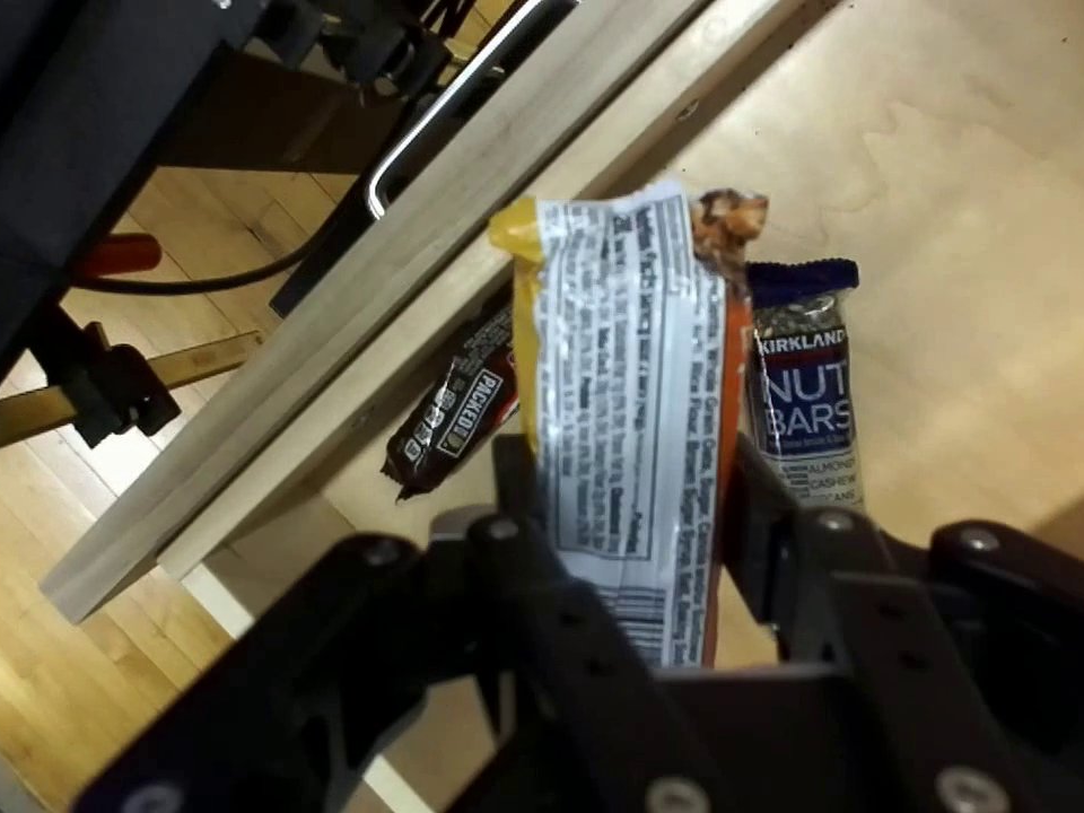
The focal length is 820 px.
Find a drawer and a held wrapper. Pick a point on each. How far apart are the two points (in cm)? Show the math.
Drawer: at (1007, 227), depth: about 28.9 cm
Held wrapper: at (622, 394), depth: about 14.5 cm
Offset in the image plane: about 17.2 cm
Depth offset = 28.9 - 14.5 = 14.4 cm
Total distance = sqrt(offset in the image plane^2 + depth offset^2) = sqrt(17.2^2 + 14.4^2) = 22.4 cm
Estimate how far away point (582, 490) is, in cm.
15.1
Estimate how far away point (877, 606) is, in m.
0.096
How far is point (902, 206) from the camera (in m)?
0.295
